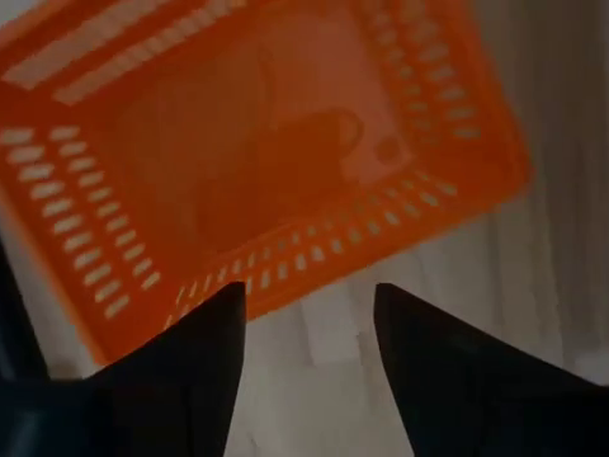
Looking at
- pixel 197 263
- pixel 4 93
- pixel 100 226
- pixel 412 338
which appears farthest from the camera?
pixel 197 263

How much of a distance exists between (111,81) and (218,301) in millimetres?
119

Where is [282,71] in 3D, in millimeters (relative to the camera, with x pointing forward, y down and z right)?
(165, -63, -9)

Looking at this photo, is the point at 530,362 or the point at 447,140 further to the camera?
the point at 447,140

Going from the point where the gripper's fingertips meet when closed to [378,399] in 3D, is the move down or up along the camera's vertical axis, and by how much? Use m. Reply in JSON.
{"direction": "down", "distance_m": 0.060}

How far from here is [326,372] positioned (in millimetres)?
190

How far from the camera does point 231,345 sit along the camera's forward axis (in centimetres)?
8.1

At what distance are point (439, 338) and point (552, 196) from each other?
0.13m

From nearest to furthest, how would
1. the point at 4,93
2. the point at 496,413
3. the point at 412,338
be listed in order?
the point at 496,413 < the point at 412,338 < the point at 4,93

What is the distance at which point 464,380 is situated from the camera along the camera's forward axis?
6.8cm

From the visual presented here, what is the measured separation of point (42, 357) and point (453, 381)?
0.19 meters

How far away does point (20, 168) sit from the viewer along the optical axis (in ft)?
0.43

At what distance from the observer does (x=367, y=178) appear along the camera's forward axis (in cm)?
17.4

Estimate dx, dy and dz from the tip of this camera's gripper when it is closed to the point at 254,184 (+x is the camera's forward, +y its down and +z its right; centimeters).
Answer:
(6.5, -3.9, -2.5)

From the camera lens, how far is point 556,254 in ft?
0.59

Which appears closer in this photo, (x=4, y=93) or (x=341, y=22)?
(x=4, y=93)

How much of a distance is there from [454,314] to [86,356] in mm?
171

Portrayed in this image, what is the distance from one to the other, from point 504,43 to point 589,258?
97 millimetres

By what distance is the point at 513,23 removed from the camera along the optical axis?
0.540 feet

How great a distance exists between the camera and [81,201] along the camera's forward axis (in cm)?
14.9

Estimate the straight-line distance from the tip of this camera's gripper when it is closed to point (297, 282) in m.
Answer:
0.03

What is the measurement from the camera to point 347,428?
19.5 centimetres

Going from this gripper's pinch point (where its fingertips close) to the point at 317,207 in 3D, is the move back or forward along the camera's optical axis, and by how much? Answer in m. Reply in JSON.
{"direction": "forward", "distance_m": 0.067}

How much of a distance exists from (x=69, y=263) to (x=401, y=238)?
0.11 meters

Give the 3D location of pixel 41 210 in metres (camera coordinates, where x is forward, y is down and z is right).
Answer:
(0.133, -0.006, -0.089)

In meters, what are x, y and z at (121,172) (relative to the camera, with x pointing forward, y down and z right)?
(0.170, -0.024, -0.078)

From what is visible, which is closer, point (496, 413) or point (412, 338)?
point (496, 413)
